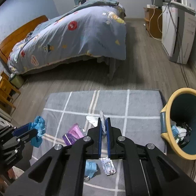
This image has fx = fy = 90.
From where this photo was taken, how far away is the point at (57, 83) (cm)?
Close to 87.8 cm.

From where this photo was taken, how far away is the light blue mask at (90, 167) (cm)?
Close to 19.7 cm.

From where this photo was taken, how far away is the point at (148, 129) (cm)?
Close to 23.9 cm.

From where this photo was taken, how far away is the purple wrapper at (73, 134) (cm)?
Close to 29.2 cm.

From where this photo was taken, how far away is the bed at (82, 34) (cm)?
Close to 50.1 cm.

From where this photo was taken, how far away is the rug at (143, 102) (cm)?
Close to 29.2 cm.

